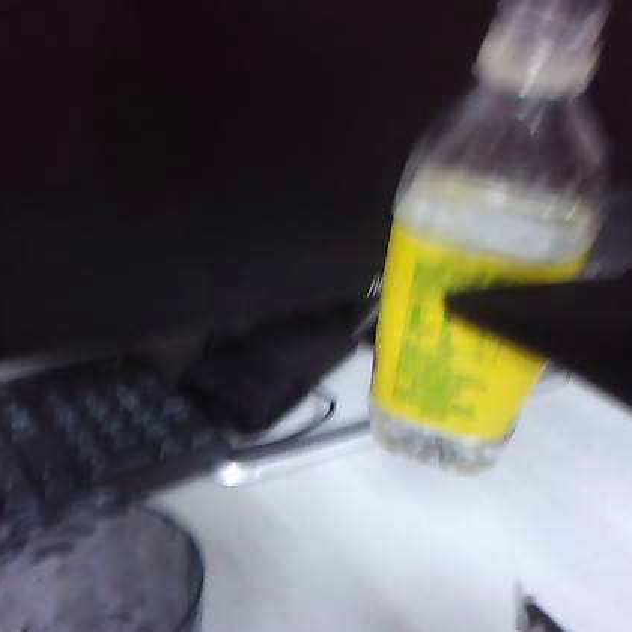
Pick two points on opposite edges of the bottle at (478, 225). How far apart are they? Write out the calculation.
Actual size ≈ 6.2 cm
Opposite edges: (394, 211), (590, 245)
Size in pixels = sqrt((590 - 394)^2 + (245 - 211)^2) = 199 px
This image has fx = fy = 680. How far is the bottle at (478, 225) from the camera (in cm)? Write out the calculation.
Depth = focal length * actual size / size in pixels = 680 * 6.2 / 199 = 21.2 cm
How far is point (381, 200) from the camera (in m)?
0.425
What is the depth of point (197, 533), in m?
0.369
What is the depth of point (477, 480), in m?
0.433
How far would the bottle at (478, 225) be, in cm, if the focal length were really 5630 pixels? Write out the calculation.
Depth = focal length * actual size / size in pixels = 5630 * 6.2 / 199 = 175.4 cm
